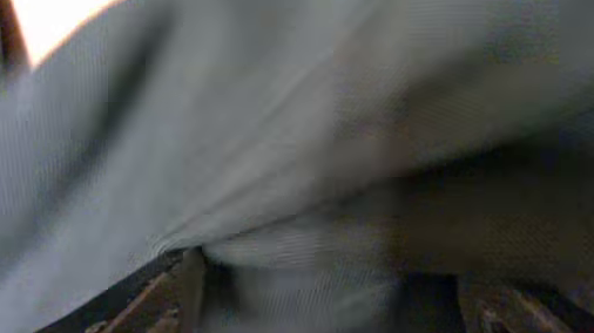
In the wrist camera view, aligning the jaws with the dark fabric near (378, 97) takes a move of 0.5 in to the right and 1.6 in up.
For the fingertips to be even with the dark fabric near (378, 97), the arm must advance 0.5 in.
